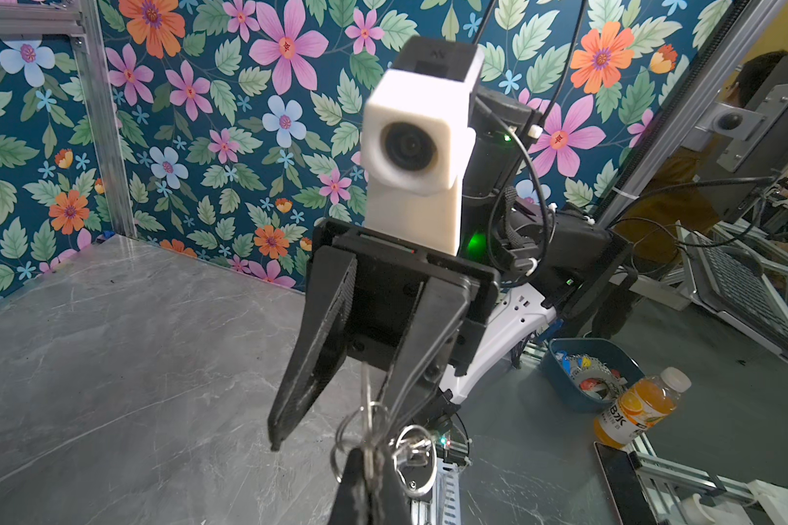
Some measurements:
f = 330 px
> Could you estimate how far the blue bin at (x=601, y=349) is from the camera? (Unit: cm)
83.1 cm.
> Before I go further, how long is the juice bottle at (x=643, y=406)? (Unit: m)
0.200 m.
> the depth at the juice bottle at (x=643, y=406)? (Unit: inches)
24.0 in.
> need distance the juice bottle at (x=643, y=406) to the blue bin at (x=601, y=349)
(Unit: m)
0.241 m.
